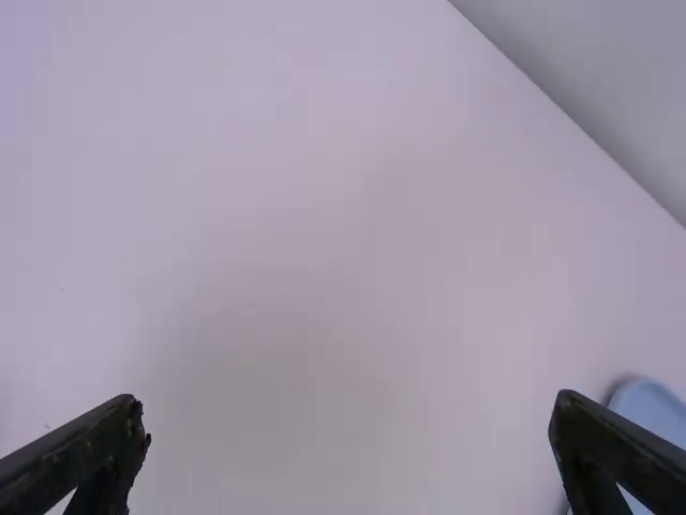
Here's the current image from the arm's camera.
[INFO] the spot at pixel x=268, y=255 z distance from camera (centimeters): 23.6
[INFO] which farther the spot at pixel x=35, y=179 or the spot at pixel x=614, y=246: spot at pixel x=614, y=246
[INFO] camera depth of the spot at pixel x=173, y=93 (centimeters): 23.1
[INFO] camera-to-spot at pixel x=222, y=141 distance (centimeters): 23.6
[INFO] distance from camera to the spot at pixel x=581, y=387 (centimeters): 29.5
[INFO] distance camera to the spot at pixel x=645, y=285 (centimeters): 33.1
[INFO] dist the spot at pixel x=222, y=141 to the spot at pixel x=581, y=387 (centimeters): 29.0
[INFO] point-to-point distance the spot at pixel x=268, y=255–the spot at pixel x=614, y=246 (centimeters): 27.0
